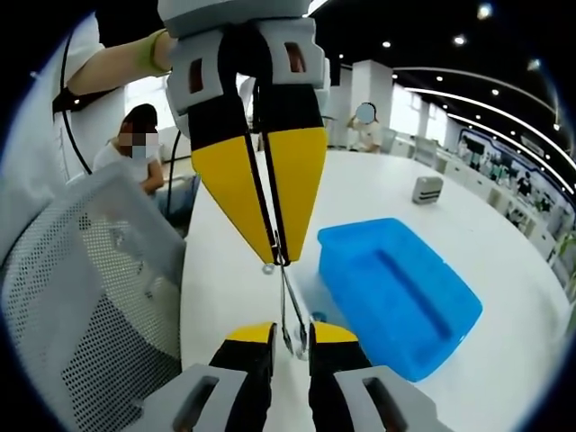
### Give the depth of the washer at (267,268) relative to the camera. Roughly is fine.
About 22cm.

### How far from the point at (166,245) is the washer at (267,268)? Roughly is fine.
About 14cm.

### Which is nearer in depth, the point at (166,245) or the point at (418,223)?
The point at (166,245).

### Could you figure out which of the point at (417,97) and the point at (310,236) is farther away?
The point at (417,97).

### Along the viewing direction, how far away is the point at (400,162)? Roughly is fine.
About 81cm.

